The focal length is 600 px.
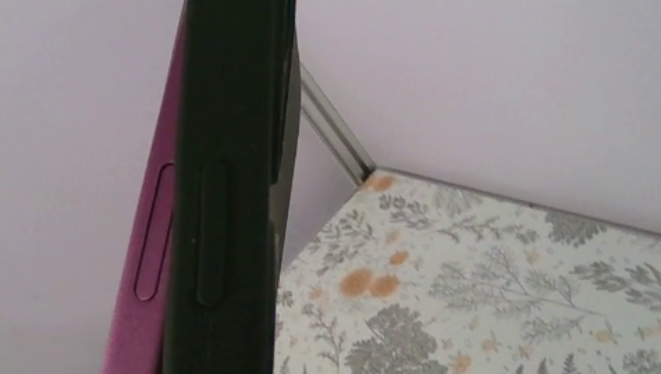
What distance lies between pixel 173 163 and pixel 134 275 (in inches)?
0.60

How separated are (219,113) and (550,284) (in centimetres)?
50.8

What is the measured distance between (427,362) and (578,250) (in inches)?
6.30

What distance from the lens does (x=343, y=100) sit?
758 mm

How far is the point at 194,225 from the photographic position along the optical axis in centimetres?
6.9

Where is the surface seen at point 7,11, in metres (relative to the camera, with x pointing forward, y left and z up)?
(0.586, 0.331, 0.181)

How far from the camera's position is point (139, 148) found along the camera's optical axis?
68.7 centimetres

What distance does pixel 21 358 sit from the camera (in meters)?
0.65

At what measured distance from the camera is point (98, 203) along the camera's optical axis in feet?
2.20

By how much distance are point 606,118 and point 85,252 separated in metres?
0.54

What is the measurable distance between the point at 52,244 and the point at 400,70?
0.43 meters

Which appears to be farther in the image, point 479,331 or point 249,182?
point 479,331

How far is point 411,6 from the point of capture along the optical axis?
51.6 centimetres

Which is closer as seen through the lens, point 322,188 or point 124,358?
point 124,358

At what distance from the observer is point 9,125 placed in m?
0.60

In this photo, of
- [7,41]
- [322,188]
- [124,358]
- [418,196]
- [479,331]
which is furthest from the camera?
[322,188]

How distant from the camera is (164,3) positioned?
2.213ft

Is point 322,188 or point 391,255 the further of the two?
point 322,188

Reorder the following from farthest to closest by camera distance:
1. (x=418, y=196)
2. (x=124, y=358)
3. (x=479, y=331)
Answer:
(x=418, y=196) > (x=479, y=331) > (x=124, y=358)

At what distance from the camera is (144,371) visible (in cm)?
6.6

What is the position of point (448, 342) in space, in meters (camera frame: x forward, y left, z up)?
(0.544, -0.104, -0.140)

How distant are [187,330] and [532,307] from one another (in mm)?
503

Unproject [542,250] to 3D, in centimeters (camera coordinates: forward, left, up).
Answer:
(56.6, -18.7, -5.9)
